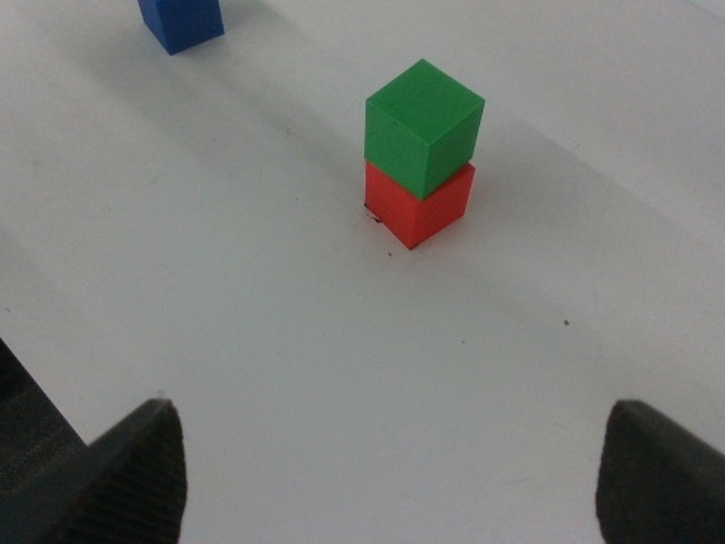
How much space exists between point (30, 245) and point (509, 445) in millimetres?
334

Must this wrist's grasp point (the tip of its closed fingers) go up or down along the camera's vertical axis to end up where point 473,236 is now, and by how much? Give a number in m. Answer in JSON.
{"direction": "up", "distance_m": 0.056}

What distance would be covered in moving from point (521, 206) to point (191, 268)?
0.233 metres

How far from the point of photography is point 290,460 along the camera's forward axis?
1.278 feet

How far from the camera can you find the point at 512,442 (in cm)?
39.8

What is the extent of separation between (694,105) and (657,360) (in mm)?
229

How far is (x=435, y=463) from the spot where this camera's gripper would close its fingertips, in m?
0.285

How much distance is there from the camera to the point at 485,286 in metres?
0.450

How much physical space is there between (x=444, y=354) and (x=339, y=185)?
0.483 ft

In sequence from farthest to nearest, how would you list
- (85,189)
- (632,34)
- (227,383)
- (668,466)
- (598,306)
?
(632,34)
(85,189)
(598,306)
(227,383)
(668,466)

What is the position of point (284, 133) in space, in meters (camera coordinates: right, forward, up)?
(-0.058, 0.513, 0.104)

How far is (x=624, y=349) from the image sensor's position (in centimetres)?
43.0

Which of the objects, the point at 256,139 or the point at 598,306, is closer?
the point at 598,306

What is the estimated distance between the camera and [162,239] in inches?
18.19

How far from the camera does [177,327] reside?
0.430m

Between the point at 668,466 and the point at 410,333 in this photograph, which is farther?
the point at 410,333

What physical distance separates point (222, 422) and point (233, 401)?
14 millimetres

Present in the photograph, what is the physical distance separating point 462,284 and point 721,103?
0.893 ft

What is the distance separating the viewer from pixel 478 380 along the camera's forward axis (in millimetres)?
417

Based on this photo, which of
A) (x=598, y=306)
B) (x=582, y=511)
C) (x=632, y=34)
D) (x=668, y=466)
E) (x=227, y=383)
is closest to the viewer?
(x=668, y=466)

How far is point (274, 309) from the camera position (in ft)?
1.436

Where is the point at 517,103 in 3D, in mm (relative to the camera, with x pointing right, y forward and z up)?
(121, 535, 131)

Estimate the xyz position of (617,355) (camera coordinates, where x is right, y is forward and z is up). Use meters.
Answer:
(0.158, 0.428, -0.052)

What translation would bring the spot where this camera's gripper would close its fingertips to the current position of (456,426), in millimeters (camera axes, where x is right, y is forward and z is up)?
(50, 283, -59)

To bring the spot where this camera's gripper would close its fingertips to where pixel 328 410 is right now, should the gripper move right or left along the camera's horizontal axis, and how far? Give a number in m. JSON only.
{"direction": "left", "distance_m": 0.025}

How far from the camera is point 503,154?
509 mm
